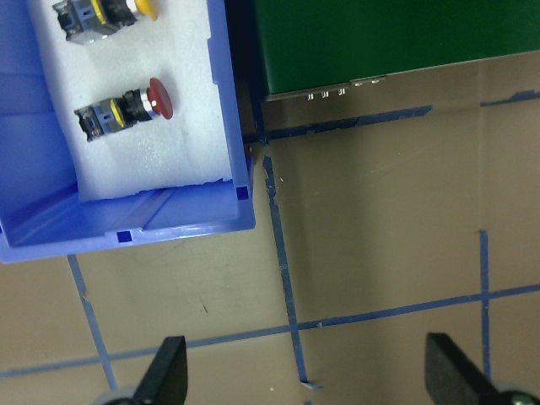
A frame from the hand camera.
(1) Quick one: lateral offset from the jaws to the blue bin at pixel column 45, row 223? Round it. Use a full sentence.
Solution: In the left-right direction, the blue bin is displaced from the claw by 21 centimeters to the left.
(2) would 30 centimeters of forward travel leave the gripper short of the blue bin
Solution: No
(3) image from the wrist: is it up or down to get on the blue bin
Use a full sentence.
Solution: To line up on the blue bin, the camera view shows the gripper should go up.
